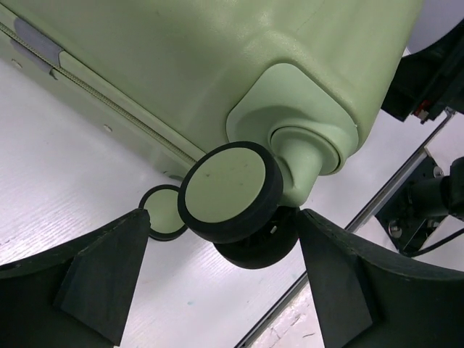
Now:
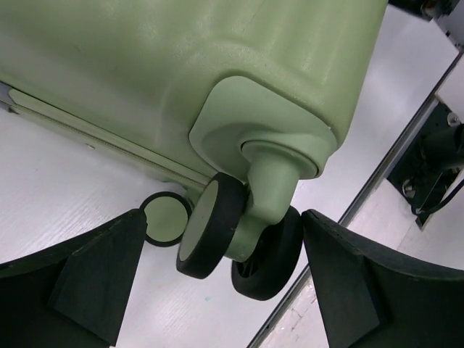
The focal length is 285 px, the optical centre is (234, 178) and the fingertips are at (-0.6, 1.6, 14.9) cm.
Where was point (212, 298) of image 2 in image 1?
[195, 302]
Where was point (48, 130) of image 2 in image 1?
[65, 108]
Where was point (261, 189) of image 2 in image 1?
[289, 169]
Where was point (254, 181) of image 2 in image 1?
[282, 164]
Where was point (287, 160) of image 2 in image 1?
[315, 149]
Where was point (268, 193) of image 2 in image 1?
[296, 173]
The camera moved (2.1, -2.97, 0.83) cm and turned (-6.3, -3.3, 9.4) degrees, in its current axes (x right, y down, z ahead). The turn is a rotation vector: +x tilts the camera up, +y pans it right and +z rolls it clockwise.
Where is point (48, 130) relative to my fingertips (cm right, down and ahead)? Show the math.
Match in image 1: (65, 108)
Lens distortion: small
With the camera's turn undone = (65, 108) rotated by (6.3, 3.3, -9.4) degrees = (71, 104)
Parallax in y = 104 - 130 = -26 px
Pixels from centre = 104 - 178 = -74 px
Depth = (focal length × move down - pixels from centre × move ahead) / parallax = (285 × (-2.97) - (-74) × 0.83) / (-26) = (-846.45 - (-61.42)) / (-26) = -785.03 / (-26) = 30.2 cm
Right of the camera ≈ -19.9 cm
Down from the camera ≈ -5.1 cm
Offset = (right, down, depth) - fingertips = (-19.9, -5.1, 30.2) - (-0.6, 1.6, 14.9) = (-19.3, -6.7, 15.3) cm
Would closing now pinch that exact spot? no
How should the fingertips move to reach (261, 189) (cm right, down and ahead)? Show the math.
Match in image 1: (289, 169)
Lens distortion: small
With the camera's turn undone = (289, 169) rotated by (6.3, 3.3, -9.4) degrees = (302, 127)
Parallax in y = 127 - 189 = -62 px
Pixels from centre = 127 - 178 = -51 px
Depth = (focal length × move down - pixels from centre × move ahead) / parallax = (285 × (-2.97) - (-51) × 0.83) / (-62) = (-846.45 - (-42.33)) / (-62) = -804.12 / (-62) = 13.0 cm
Right of the camera = (x - centre x) × depth / focal length = (261 - 234) × 13.0 / 285 = 1.2 cm
Down from the camera = (y - centre y) × depth / focal length = (189 - 178) × 13.0 / 285 = 0.5 cm
Offset = (right, down, depth) - fingertips = (1.2, 0.5, 13.0) - (-0.6, 1.6, 14.9) = (1.8, -1.1, -1.9) cm
Would closing now pinch that exact spot? no
